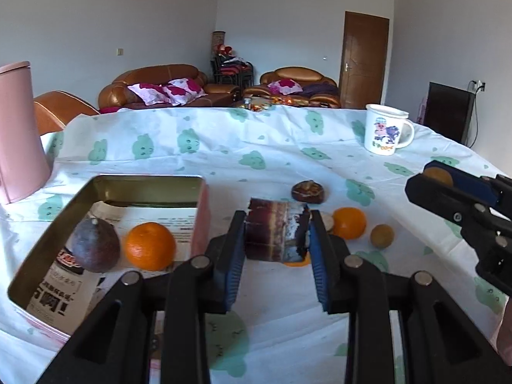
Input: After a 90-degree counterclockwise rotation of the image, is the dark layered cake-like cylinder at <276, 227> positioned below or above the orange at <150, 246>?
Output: Above.
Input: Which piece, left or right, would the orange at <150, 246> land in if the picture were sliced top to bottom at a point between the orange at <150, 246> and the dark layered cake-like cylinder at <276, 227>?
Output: Left.
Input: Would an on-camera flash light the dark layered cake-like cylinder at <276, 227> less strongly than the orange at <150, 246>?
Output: No.
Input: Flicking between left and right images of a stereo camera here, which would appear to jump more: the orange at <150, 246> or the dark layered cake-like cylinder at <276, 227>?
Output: The dark layered cake-like cylinder.
